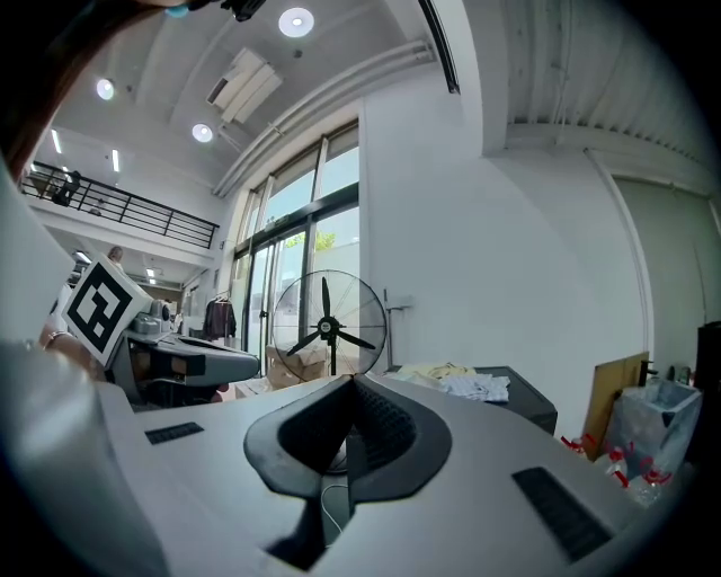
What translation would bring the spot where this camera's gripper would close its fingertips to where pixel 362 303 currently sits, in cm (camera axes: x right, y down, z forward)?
(3.9, 3.0, 106.5)

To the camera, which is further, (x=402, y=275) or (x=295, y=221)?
(x=295, y=221)

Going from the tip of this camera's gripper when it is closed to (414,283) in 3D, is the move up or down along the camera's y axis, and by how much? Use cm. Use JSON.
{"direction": "up", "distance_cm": 11.1}

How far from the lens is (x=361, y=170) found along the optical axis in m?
1.537

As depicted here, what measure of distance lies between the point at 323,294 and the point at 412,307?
0.601m

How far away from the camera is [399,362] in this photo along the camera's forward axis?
110.1 cm

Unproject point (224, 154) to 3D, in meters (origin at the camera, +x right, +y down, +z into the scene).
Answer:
(-3.118, -3.221, 2.732)

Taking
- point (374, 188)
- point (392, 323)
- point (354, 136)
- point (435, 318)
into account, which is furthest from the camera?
point (354, 136)

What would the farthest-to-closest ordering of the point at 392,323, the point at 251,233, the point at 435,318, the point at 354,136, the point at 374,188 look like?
the point at 251,233 > the point at 354,136 > the point at 374,188 > the point at 392,323 > the point at 435,318

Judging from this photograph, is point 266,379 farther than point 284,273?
No

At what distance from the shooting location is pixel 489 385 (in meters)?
0.400

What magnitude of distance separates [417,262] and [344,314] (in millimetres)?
650

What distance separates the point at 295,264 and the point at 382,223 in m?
1.412

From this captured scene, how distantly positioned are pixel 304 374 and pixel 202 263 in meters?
4.262

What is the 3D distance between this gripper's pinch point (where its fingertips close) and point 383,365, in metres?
1.121

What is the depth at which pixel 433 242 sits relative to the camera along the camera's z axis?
110.9cm

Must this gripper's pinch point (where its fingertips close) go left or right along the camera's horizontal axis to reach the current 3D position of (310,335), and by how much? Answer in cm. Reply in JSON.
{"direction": "left", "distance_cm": 29.9}

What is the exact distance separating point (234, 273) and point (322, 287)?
3.356 m

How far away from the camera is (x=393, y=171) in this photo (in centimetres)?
134.5

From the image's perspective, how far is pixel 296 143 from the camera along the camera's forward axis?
258.1cm

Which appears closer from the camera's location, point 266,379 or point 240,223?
point 266,379

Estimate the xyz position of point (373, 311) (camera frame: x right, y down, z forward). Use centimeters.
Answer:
(10.7, 13.3, 113.5)

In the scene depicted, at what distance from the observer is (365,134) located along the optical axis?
1.613 meters

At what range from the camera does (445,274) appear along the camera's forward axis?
41.11 inches

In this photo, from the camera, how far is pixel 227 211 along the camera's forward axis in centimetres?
364.5

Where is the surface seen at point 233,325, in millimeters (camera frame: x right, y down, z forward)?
(-2304, 621, 2742)

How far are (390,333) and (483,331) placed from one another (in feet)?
1.986
